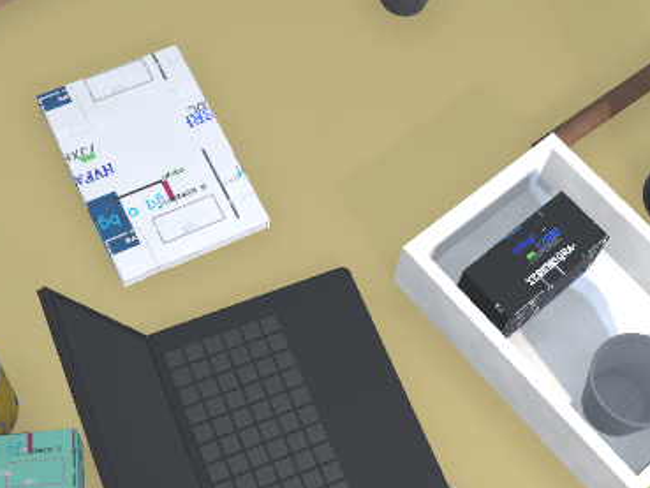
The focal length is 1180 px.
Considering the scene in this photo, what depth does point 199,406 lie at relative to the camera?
3.542 ft

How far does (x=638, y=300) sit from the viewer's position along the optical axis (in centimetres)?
117.0

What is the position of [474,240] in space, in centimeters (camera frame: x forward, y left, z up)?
(118.5, -15.0, 0.4)

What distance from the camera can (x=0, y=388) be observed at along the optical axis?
992mm

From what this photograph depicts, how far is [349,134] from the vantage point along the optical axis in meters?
1.230

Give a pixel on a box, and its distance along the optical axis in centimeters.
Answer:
(532, 263), 109.3 centimeters

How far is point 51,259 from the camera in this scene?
45.05 inches

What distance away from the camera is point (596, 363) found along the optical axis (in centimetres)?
108.2

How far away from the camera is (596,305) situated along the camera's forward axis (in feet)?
3.818

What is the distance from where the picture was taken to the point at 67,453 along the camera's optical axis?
3.312ft
